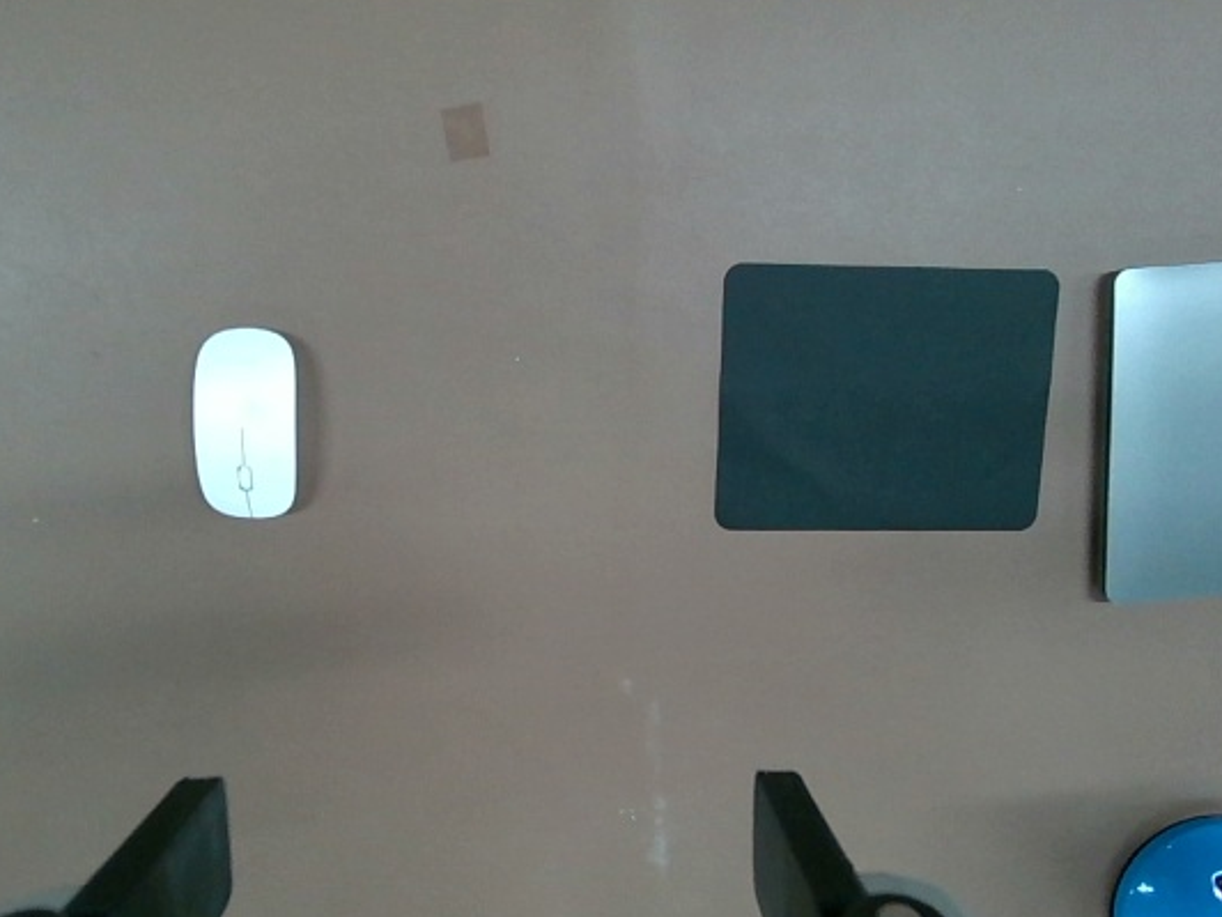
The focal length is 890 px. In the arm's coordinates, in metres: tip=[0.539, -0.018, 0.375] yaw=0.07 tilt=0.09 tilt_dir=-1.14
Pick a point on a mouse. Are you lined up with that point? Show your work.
Mouse: pixel (246, 380)
Spot straight below the gripper: (514, 448)
Offset right in the picture ≈ -0.154 m
Offset up in the picture ≈ 0.046 m
Picture right, in the arm's axes = (cos(yaw), sin(yaw)) = (cos(0.07), sin(0.07)) = (0.998, 0.070)
Picture up, in the arm's axes = (-sin(yaw), cos(yaw)) = (-0.070, 0.998)
Move = offset right × picture right + offset up × picture up = -0.154 × (0.998, 0.070) + 0.046 × (-0.070, 0.998) = (-0.157, 0.035) m
Target = tip + move = (0.539, -0.018) + (-0.157, 0.035) = (0.382, 0.017) m
Distance to move = √((-0.157)² + 0.035²) = 0.161 m
Lined up (within 0.02 m)? 0.161 ≥ 0.02, so no
